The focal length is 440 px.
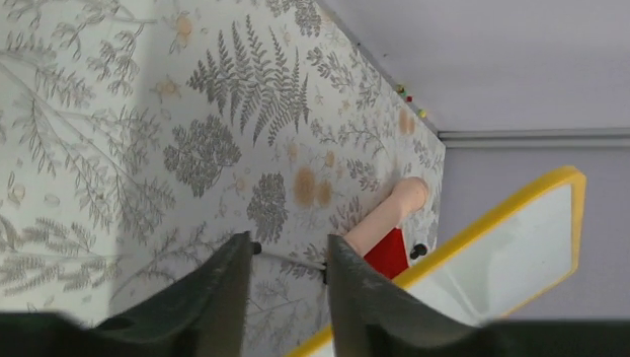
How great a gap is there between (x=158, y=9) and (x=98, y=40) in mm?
50

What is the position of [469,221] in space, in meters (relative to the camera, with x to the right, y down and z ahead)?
(0.297, 0.084, 0.854)

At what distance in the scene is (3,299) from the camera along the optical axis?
0.19 m

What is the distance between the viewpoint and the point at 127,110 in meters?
0.25

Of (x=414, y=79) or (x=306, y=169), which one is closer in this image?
(x=306, y=169)

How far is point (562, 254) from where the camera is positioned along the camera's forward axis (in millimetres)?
301

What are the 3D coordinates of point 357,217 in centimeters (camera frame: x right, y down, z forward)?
(5.0, 4.8, 53.3)

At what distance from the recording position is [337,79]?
1.560 ft

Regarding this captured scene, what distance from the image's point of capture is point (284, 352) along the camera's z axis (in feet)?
1.32

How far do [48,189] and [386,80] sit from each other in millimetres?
488

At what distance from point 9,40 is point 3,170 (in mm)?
60

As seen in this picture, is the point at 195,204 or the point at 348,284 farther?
the point at 195,204

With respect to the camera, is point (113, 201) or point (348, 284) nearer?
point (348, 284)

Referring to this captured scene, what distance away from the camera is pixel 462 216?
86.2 centimetres

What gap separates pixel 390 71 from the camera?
628 mm

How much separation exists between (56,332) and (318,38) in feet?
1.42

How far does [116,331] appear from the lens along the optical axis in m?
0.07

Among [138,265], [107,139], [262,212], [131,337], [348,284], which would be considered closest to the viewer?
[131,337]

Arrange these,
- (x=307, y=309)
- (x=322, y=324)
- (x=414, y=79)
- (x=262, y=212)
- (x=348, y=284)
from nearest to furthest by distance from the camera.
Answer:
(x=348, y=284)
(x=262, y=212)
(x=307, y=309)
(x=322, y=324)
(x=414, y=79)

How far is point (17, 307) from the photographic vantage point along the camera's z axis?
0.20 meters

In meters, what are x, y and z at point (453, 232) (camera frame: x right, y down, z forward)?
(0.269, 0.106, 0.863)

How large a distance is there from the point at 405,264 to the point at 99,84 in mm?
463

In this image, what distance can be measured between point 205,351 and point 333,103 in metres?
0.42
